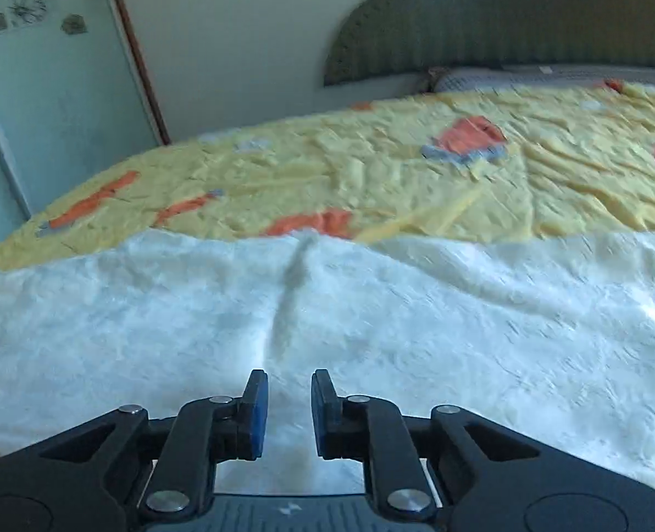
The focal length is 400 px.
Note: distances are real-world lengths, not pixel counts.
Operator: Point (81,131) and point (209,105): distance?
Robot: About 0.534 metres apart.
Operator: Point (103,10) and point (9,332): distance?
Robot: About 1.569 metres apart.
Operator: Point (606,284) and point (177,39): distance?
Robot: About 1.667 metres apart.
Operator: please estimate depth for point (177,39)
Robot: Point (177,39) sits about 1.377 metres away.
Operator: Need the farther of point (367,111) and point (103,10) from the camera.
Robot: Point (103,10) sits farther back.
Operator: Which is further off, point (606,284) or point (81,131)?
Robot: Point (81,131) is further away.
Operator: From this vantage point, how far off is point (209,105)?
Robot: Point (209,105) sits about 1.518 metres away.
